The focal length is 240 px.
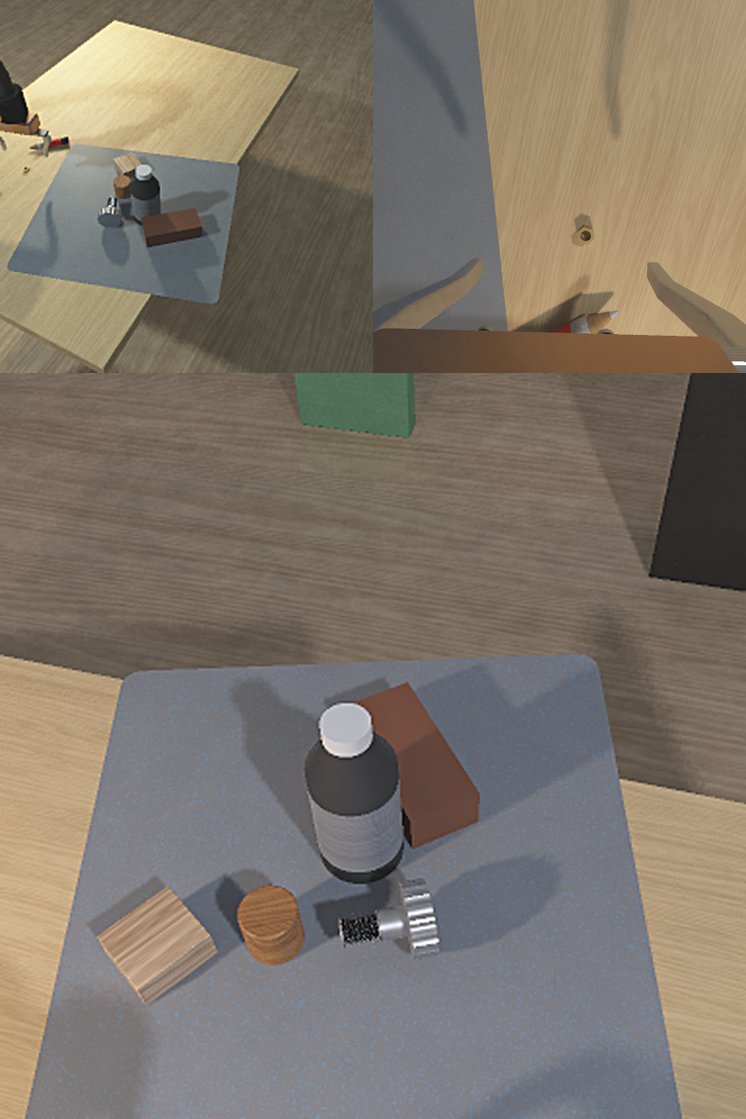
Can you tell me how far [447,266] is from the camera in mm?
209

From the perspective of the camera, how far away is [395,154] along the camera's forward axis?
19.8cm

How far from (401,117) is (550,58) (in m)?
0.12

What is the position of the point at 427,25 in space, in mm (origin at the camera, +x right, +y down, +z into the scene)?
(-95, -116, 180)

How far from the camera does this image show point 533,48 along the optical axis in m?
0.17

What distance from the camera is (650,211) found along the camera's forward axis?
18.2 cm

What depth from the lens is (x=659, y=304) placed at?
19.4 cm

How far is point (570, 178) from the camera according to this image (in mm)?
186

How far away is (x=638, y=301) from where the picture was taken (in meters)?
0.20

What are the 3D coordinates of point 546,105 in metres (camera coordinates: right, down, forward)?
(-0.009, -0.061, 0.179)

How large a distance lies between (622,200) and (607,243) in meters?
0.04

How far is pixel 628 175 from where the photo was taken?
7.09 inches

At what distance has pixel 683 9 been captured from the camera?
0.519ft

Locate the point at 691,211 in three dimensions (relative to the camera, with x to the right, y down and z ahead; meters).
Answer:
(0.103, 0.019, 0.179)

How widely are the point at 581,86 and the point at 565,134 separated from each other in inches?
1.42
